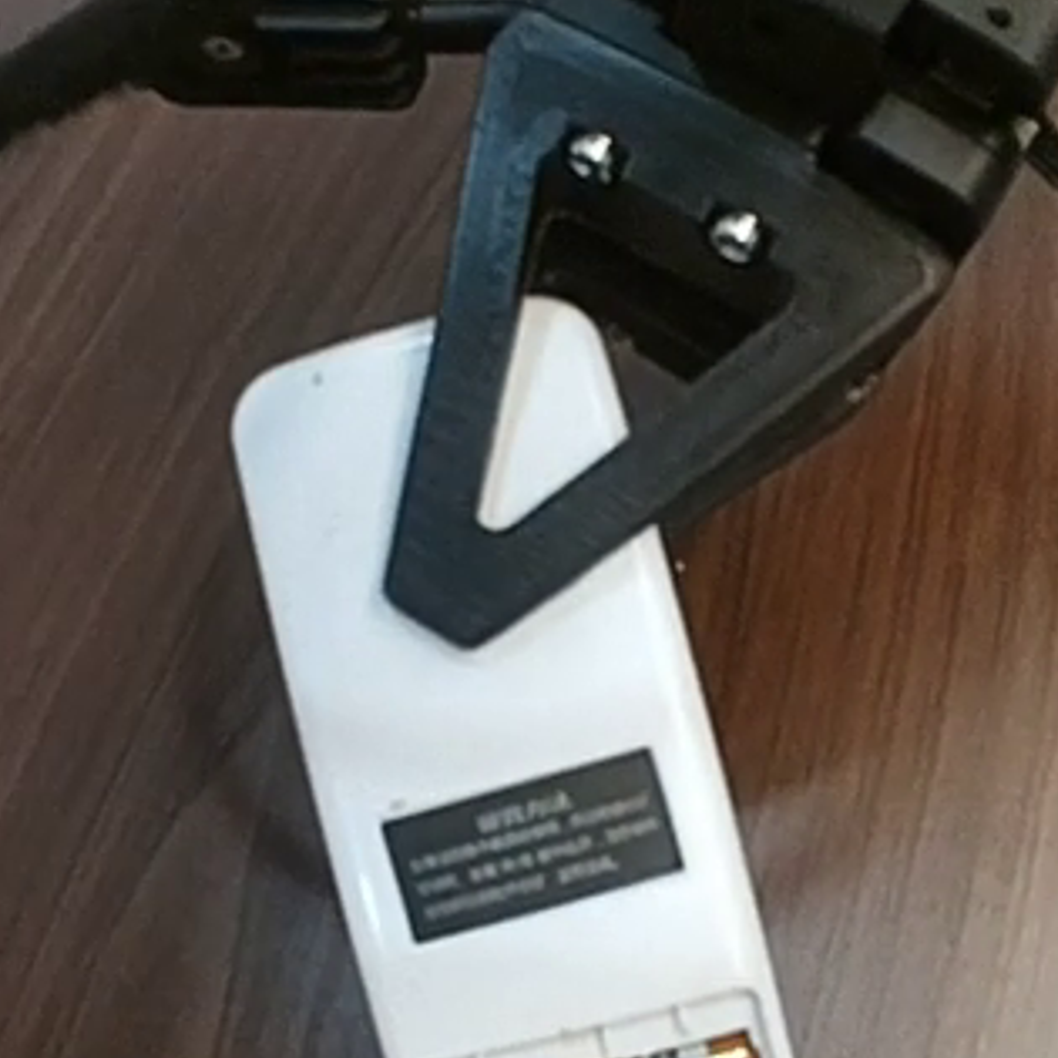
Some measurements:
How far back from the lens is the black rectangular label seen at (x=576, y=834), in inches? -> 5.7in from the camera.
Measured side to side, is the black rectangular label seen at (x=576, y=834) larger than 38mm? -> No
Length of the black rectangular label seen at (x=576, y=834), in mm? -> Maybe 36mm.
